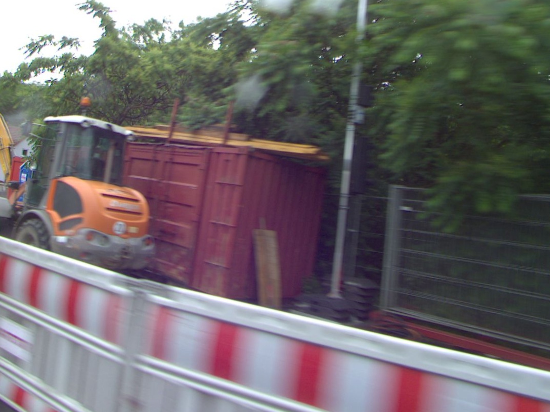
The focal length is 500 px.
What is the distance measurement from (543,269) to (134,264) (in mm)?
5643

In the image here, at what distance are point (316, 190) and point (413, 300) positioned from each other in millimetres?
3016

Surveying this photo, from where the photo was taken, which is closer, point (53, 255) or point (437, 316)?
point (53, 255)

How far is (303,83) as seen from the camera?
25.9 ft

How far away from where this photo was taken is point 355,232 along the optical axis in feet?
31.2

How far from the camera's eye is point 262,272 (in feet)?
25.7

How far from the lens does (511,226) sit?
8.03 metres

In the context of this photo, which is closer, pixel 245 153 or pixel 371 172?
pixel 245 153

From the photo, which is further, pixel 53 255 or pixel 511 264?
pixel 511 264

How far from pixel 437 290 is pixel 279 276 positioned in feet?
10.0

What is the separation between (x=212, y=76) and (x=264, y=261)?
495 centimetres

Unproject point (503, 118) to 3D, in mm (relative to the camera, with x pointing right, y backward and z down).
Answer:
(2993, -7311, -1137)

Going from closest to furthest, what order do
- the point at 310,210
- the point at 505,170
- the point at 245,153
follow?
the point at 505,170
the point at 245,153
the point at 310,210

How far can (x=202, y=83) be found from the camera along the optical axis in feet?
36.2

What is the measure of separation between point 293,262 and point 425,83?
4.02 m

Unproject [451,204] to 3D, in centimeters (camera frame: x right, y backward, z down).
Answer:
(242, -758, -3)

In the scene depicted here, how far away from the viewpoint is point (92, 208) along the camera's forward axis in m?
7.05

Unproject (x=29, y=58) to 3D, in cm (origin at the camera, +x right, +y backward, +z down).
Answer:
(-635, -1218, -371)

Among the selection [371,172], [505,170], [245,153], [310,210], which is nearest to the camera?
[505,170]

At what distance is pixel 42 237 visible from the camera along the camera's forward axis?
7071mm

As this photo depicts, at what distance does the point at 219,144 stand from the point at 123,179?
5.75 ft

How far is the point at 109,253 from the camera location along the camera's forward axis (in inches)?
280

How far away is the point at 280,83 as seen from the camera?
8058mm
